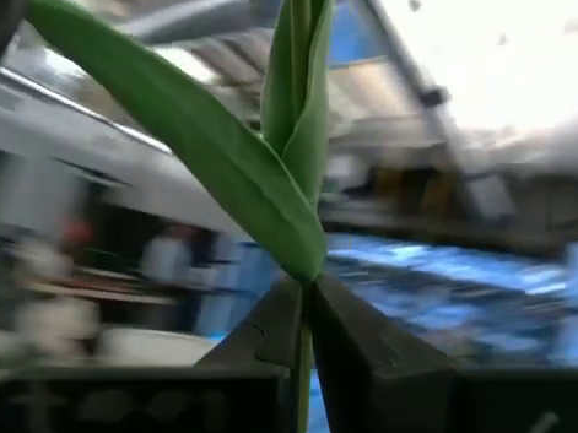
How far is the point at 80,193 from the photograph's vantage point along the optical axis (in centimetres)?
387.4

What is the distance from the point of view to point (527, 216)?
3.44 metres

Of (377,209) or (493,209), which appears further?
(377,209)

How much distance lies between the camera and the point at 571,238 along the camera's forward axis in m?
3.27

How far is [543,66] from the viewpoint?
249.9cm

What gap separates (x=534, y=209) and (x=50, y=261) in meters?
4.17

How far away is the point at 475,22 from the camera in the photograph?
2.32m

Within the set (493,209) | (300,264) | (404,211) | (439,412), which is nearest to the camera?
(439,412)

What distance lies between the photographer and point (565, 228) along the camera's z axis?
3.29 m

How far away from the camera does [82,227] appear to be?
3.79 meters

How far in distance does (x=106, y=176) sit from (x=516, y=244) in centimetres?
390.0

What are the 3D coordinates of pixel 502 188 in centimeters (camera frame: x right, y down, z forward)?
(188.7, -24.9, 358.5)

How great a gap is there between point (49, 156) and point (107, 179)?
56.8 cm

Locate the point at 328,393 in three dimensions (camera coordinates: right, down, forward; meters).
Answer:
(0.008, 0.037, 0.084)

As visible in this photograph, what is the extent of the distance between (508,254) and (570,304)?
0.56 m

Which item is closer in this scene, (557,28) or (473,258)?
(557,28)

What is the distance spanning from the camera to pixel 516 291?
10.954 feet

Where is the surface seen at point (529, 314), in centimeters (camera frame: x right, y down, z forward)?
(193.4, 79.2, 325.0)

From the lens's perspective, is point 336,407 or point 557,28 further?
point 557,28

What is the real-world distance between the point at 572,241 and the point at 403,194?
1.42 m

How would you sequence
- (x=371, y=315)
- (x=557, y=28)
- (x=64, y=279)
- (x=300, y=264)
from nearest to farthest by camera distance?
(x=371, y=315)
(x=300, y=264)
(x=557, y=28)
(x=64, y=279)

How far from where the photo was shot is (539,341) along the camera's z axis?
3.16 meters

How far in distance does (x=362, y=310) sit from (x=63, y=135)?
448.0cm
